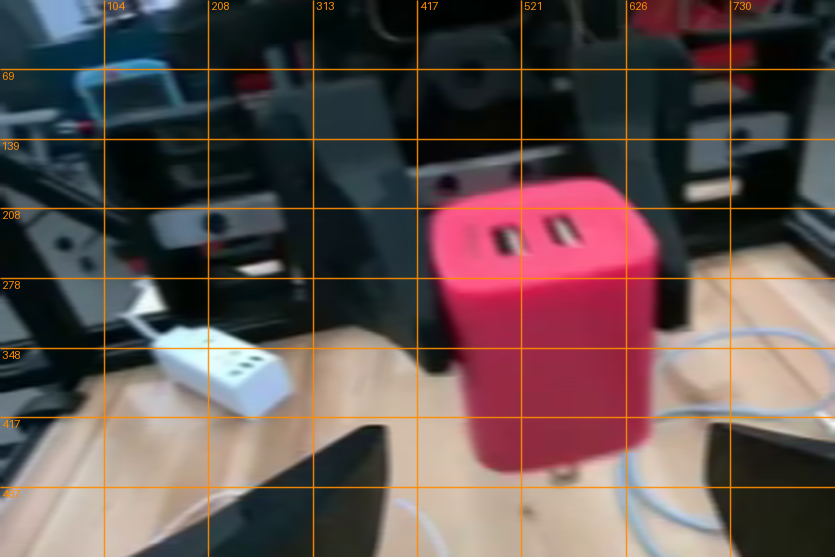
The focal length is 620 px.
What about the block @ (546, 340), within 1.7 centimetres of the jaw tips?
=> no
